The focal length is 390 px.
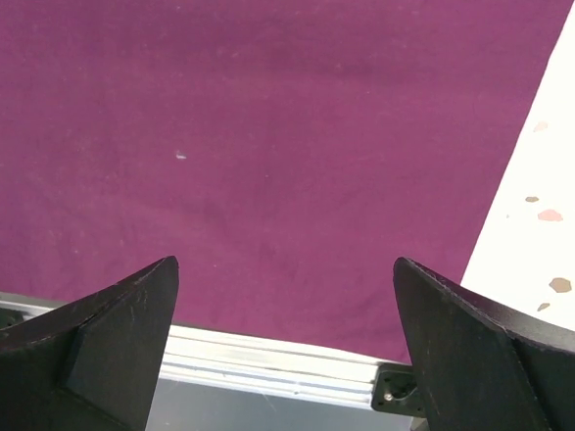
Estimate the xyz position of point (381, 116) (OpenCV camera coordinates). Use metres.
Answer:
(0.069, -0.073, 0.282)

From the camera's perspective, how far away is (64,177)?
13.53 inches

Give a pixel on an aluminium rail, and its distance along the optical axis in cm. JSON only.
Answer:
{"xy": [261, 361], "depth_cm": 42.7}

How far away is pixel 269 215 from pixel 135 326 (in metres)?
0.231

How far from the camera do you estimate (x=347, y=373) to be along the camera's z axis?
0.420m

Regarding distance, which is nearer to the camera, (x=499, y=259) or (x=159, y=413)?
(x=499, y=259)

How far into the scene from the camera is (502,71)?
0.845 feet

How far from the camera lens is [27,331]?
0.256 feet

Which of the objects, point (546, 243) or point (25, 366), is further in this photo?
point (546, 243)

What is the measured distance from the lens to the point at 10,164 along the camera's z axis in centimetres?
34.4

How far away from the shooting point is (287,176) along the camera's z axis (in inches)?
12.41

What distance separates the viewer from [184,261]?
14.59 inches

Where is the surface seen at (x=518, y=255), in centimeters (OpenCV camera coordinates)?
(19.7, 3.4, 32.4)

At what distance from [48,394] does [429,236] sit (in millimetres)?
303

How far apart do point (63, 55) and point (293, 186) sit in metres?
0.202

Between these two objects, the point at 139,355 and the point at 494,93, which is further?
the point at 494,93

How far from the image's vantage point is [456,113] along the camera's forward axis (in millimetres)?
274

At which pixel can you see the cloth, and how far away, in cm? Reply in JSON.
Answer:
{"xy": [261, 126], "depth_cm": 29.8}

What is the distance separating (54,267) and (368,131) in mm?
344
